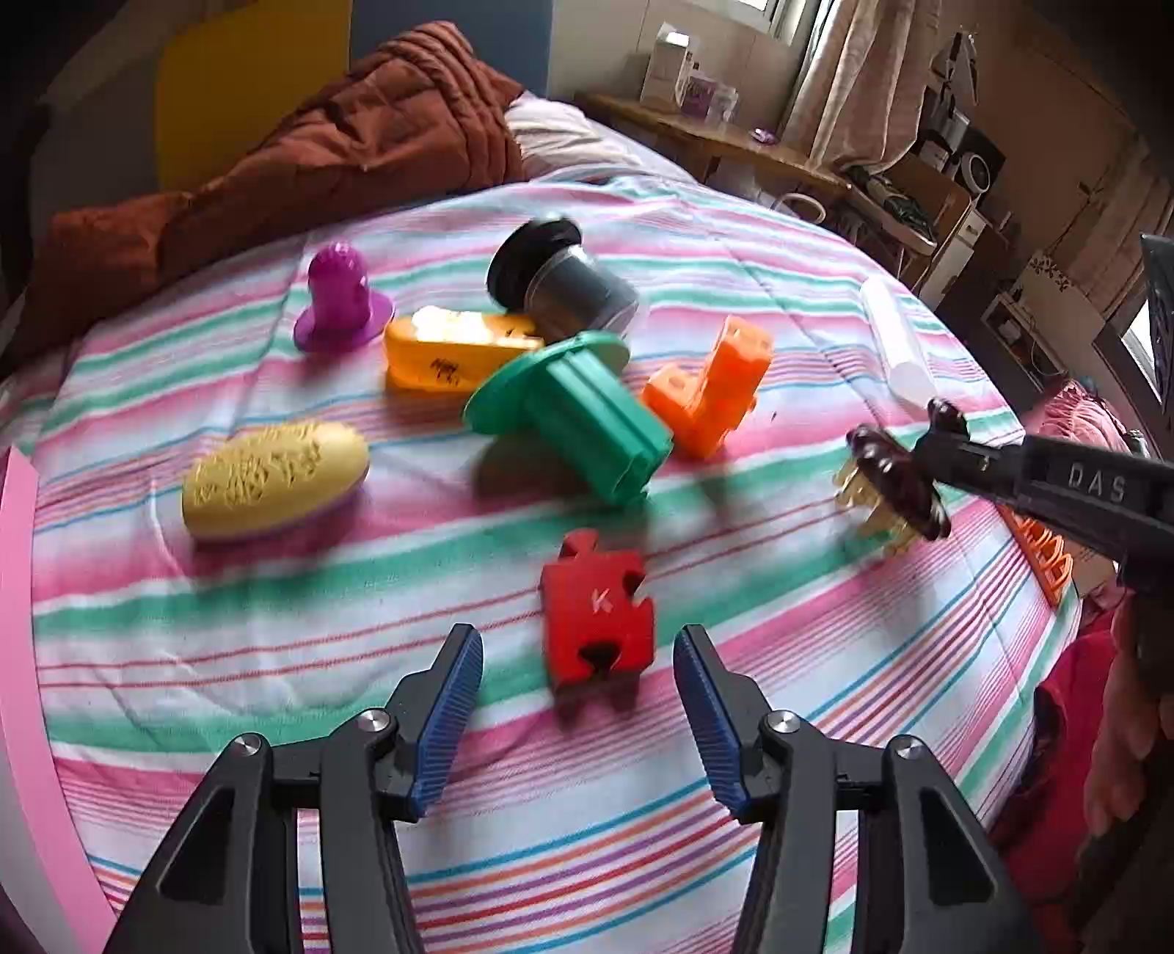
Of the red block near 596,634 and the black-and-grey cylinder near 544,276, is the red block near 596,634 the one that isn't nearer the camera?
no

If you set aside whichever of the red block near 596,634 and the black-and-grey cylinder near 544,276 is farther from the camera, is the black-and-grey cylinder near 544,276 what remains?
no

